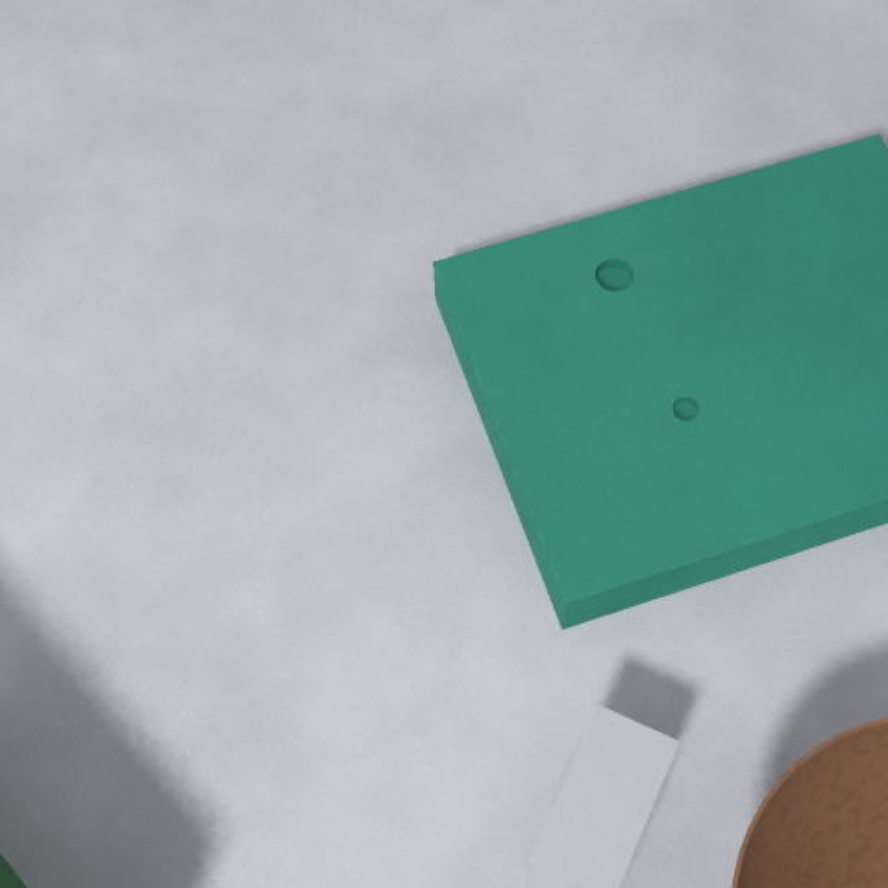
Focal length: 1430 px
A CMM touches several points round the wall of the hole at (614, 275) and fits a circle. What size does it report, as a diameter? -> 0.5 inches.
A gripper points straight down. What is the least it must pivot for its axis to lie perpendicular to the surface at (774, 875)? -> 60°.
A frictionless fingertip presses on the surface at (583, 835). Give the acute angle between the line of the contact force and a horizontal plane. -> 90°.
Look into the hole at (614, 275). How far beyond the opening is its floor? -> 0.2 inches.
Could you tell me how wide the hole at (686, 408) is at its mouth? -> 0.3 inches.
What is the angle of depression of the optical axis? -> 64°.
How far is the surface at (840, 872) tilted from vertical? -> 37°.
